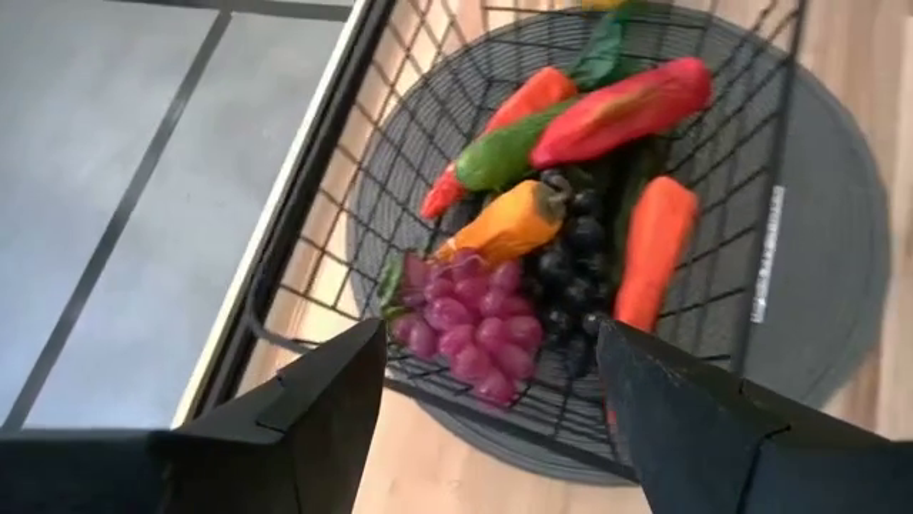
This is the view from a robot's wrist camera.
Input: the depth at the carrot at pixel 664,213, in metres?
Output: about 0.256 m
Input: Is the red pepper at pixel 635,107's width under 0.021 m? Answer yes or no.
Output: no
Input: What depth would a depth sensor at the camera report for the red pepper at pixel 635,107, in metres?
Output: about 0.280 m
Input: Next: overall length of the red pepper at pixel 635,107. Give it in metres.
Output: about 0.119 m
